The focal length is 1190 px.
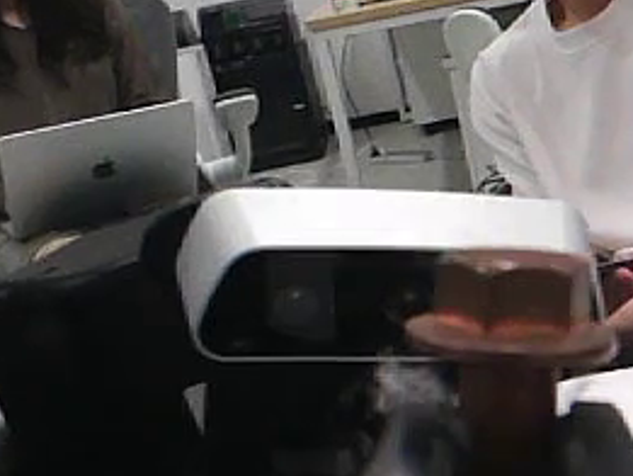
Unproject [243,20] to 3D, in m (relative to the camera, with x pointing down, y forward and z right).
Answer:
(-0.717, 3.967, -0.238)

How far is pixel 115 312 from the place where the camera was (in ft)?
0.825

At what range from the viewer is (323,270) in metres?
0.197

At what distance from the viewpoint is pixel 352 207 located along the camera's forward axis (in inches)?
7.98

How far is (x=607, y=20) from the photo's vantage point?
3.387 ft

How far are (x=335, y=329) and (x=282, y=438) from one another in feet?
0.090

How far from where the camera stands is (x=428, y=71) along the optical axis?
4.180 meters

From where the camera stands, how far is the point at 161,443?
25.5 cm

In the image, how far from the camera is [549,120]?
1109 millimetres

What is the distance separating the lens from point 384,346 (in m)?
0.206

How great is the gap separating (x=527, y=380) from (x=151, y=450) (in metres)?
0.160

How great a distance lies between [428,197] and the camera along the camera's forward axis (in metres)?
0.207

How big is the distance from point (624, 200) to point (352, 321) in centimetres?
89.8

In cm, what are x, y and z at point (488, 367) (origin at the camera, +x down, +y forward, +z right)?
(1.2, 10.8, 1.6)

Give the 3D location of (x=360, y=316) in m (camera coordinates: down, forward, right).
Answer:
(0.013, 0.203, 0.007)
